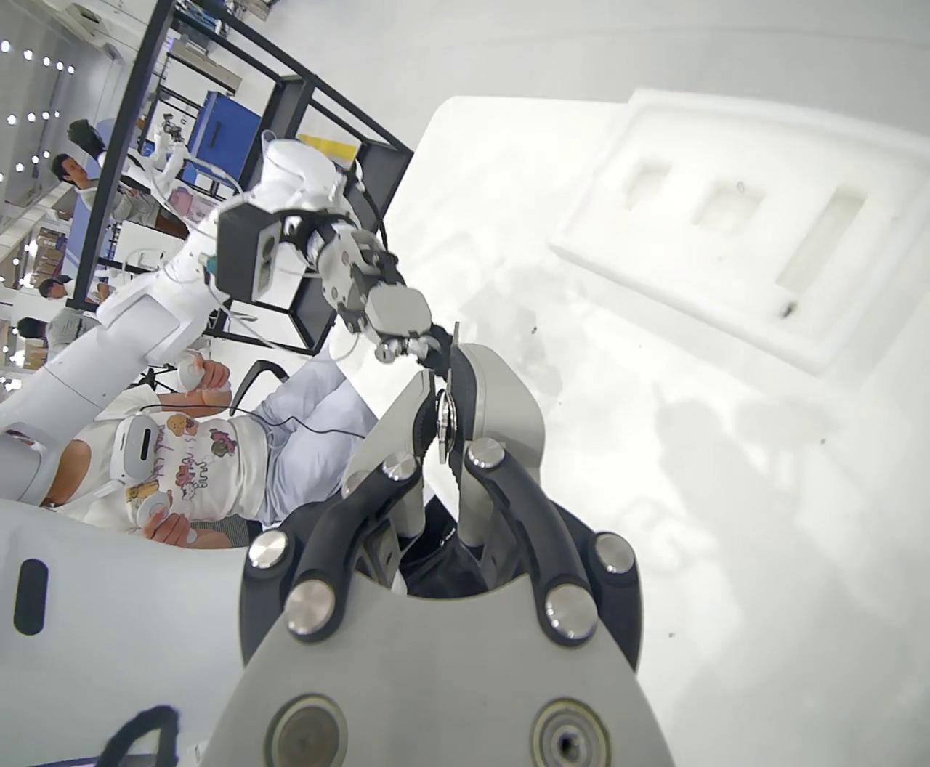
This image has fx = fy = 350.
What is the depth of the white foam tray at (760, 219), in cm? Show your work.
True size ≈ 21.2 cm
Opposite edges: (698, 318), (795, 107)
Size in the image = √((795 - 698)² + (318 - 107)²) = 232 px
Depth = focal length × true size / size in the image = 350 × 21.2 / 232 = 32.0 cm
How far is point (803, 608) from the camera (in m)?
0.258
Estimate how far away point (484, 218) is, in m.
0.567
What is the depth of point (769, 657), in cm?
26.5
